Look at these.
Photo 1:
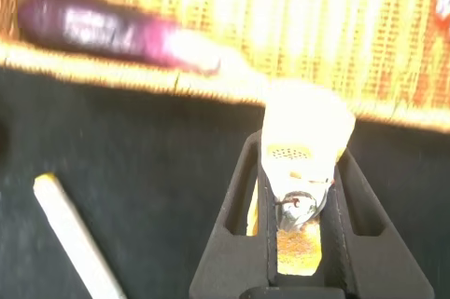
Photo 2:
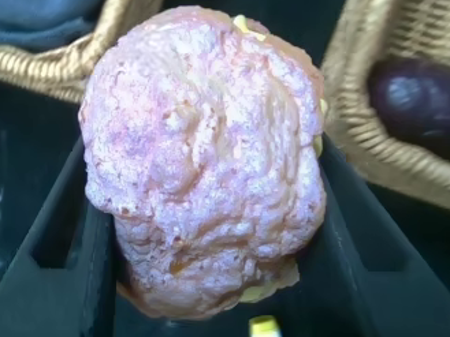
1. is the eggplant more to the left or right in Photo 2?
right
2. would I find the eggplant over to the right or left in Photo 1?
left
